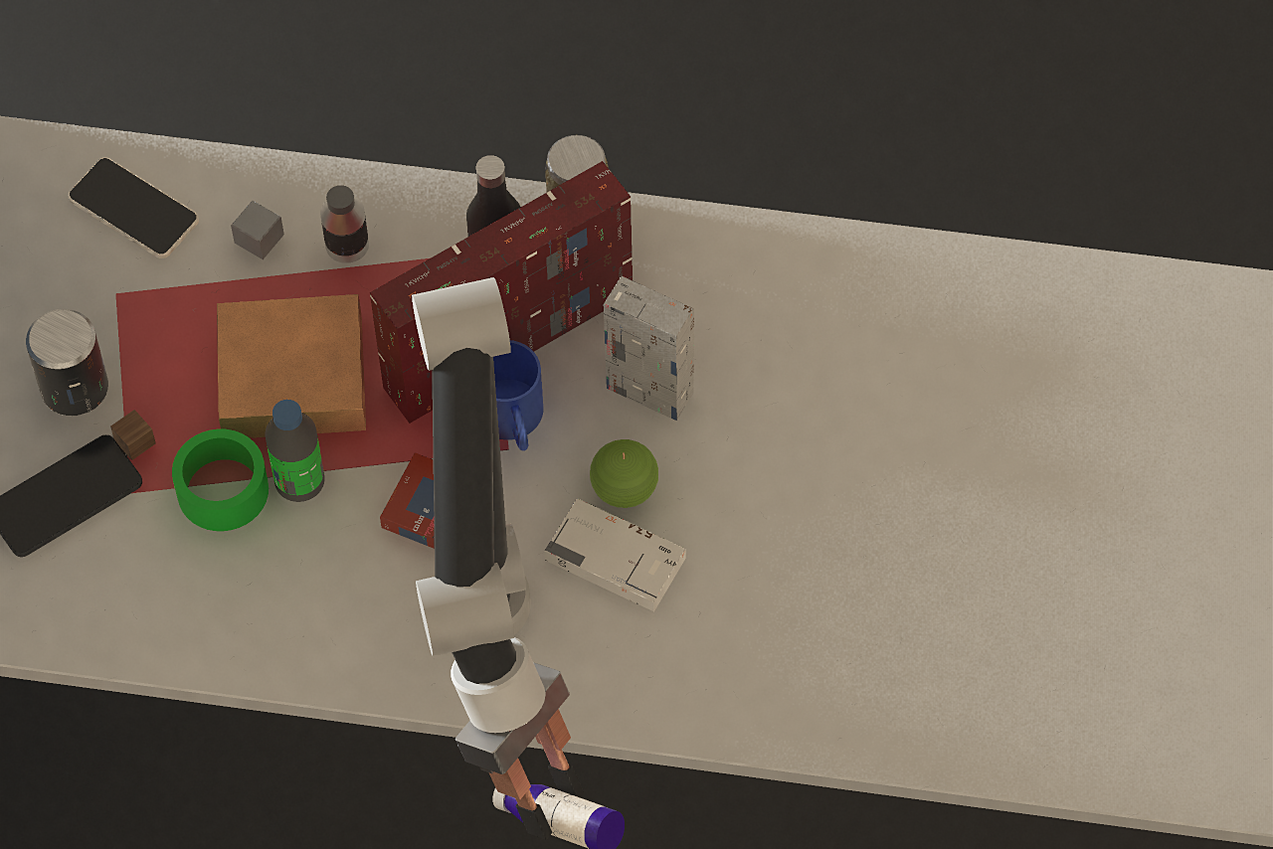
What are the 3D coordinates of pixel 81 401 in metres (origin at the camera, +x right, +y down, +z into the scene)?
(-0.597, -0.025, 4.021)

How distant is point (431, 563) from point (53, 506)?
409 millimetres

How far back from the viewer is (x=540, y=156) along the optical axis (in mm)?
5247

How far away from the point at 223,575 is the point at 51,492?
0.211 metres

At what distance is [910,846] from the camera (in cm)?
473.1

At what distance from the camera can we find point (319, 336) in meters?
4.038

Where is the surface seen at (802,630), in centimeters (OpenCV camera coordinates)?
(17.3, 21.6, 391.2)

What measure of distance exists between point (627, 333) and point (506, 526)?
0.825ft

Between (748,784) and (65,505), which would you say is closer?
(65,505)

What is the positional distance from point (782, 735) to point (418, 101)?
1.700 m

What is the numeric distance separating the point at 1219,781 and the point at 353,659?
90.3 centimetres

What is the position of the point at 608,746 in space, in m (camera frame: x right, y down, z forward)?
(-0.029, 0.331, 3.851)

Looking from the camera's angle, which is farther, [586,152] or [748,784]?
[748,784]

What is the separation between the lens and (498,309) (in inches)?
131.73

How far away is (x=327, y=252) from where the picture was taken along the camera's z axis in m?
4.143

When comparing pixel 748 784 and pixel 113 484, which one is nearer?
pixel 113 484

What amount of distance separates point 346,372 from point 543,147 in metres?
1.296

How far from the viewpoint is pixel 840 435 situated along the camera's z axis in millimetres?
4026

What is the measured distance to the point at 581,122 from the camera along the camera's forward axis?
5274 mm

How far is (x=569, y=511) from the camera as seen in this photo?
155.83 inches

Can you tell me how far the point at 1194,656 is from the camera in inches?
153.24
